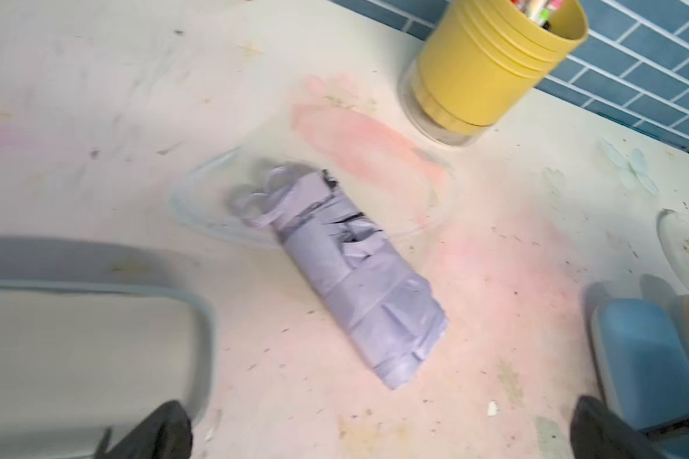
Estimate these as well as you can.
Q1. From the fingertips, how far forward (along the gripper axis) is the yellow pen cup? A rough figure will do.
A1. 28 cm.

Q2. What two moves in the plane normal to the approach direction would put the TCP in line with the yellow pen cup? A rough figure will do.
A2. Right 10 cm / up 3 cm.

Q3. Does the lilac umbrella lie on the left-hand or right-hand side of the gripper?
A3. Left.

